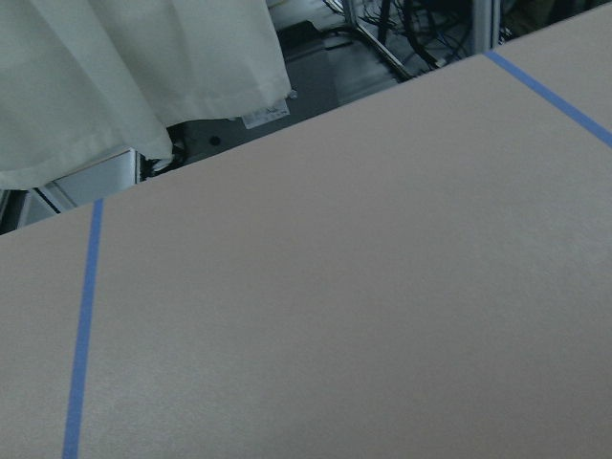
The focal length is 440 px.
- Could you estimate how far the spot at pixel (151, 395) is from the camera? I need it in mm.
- Close to 278 millimeters.
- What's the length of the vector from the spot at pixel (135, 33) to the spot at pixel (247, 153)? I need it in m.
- Approximately 0.636 meters.
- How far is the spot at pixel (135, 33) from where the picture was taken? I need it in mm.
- The depth is 893 millimeters.
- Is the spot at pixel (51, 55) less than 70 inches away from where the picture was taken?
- Yep
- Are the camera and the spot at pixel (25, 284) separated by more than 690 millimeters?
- Nope
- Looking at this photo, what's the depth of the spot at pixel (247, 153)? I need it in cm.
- The depth is 42.6 centimeters.
